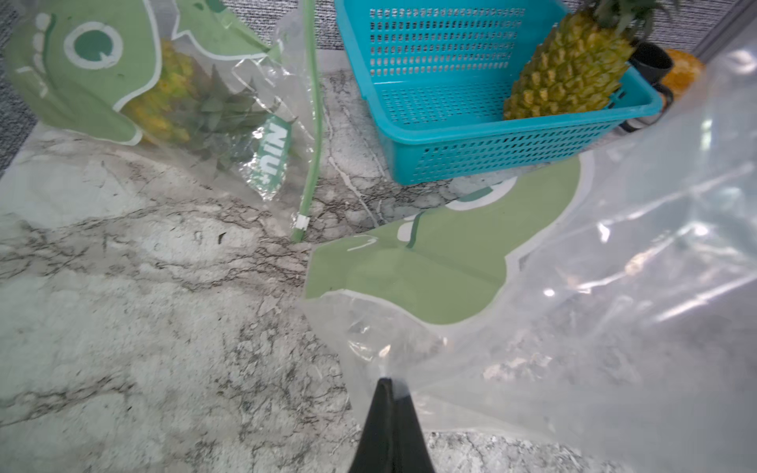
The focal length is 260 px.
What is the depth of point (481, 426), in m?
0.228
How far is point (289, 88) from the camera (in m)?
0.255
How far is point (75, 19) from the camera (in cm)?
21.8
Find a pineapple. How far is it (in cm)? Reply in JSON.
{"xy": [571, 74], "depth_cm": 29.0}
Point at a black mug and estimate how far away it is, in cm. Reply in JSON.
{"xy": [650, 58], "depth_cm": 39.2}
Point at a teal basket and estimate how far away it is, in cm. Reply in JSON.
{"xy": [437, 61], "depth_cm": 42.6}
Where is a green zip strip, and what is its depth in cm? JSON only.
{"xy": [311, 56], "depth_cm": 25.6}
